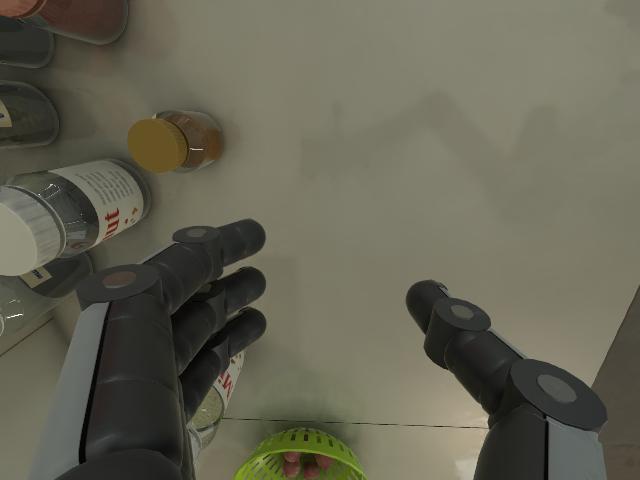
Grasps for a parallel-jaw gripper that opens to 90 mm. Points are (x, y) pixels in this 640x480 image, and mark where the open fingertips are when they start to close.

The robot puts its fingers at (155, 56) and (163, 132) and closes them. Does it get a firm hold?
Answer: No

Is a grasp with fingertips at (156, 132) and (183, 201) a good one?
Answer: No

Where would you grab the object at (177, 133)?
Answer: [[161, 104], [186, 178]]

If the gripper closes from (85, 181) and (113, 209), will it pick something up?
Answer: No

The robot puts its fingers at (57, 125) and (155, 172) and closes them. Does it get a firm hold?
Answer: No

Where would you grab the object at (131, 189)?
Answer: [[73, 146], [138, 232]]

